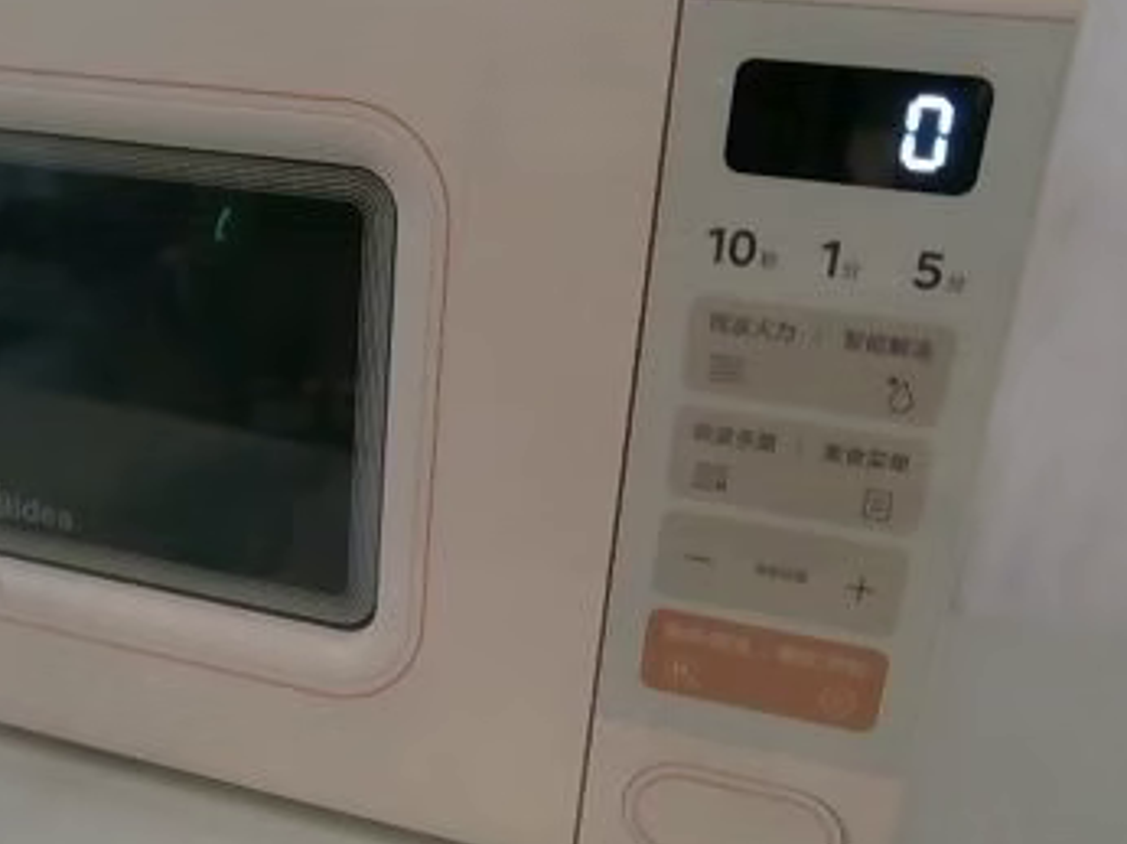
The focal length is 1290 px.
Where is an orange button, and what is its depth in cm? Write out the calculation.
Pixel: (705, 659)
Edges: (643, 646), (879, 693)
Apparent span = √((879 - 643)² + (693 - 646)²) = 241 px
Physical span ≈ 5.8 cm
Distance from the camera = focal length × physical span / apparent span = 1290 × 5.8 / 241 = 31.0 cm
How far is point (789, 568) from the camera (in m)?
0.308
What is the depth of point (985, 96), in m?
0.261
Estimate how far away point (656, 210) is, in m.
0.291
